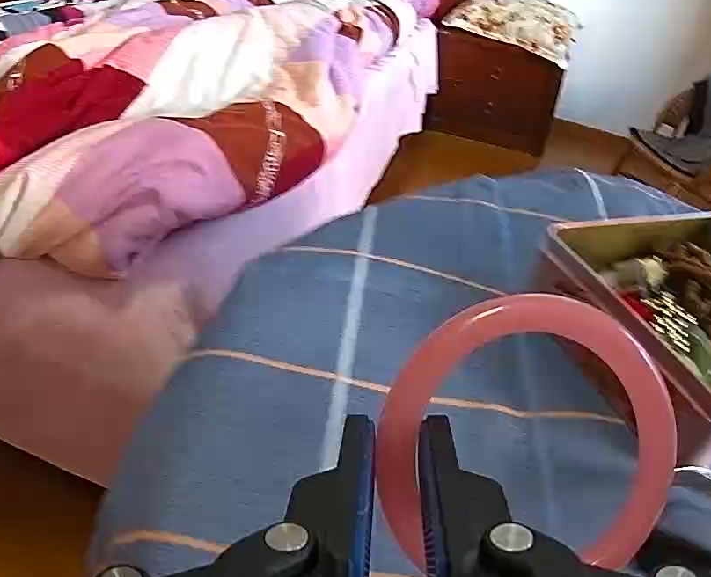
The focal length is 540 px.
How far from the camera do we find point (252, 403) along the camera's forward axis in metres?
0.214

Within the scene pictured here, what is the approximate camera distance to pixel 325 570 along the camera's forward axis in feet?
0.235

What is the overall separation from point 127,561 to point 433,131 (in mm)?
2234

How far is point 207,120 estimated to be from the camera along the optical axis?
0.588 metres

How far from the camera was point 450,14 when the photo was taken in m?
1.985

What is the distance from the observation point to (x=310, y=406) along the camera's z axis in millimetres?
218

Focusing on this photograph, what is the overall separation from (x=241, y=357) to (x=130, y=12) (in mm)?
969

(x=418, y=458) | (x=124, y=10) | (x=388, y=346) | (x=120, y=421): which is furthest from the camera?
(x=124, y=10)

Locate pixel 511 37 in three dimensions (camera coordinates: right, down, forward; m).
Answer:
(0.600, -0.991, 1.899)

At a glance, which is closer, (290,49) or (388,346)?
(388,346)

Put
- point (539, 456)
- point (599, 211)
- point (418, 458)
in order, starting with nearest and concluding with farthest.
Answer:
point (418, 458)
point (539, 456)
point (599, 211)

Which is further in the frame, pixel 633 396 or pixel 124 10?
pixel 124 10

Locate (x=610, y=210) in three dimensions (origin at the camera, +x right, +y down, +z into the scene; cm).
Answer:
(20.5, -6.4, 40.0)

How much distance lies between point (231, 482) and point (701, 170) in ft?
4.360

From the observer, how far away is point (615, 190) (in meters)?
0.425

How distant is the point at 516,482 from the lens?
8.07 inches

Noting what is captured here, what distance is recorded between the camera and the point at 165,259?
526mm

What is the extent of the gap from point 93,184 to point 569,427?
47.0cm

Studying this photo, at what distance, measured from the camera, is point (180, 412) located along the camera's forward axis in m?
0.206

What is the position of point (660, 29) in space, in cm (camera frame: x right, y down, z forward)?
(139.5, -121.8, 201.1)

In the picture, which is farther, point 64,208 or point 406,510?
point 64,208

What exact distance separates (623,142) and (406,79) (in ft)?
4.749

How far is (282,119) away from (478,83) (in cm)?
164.0
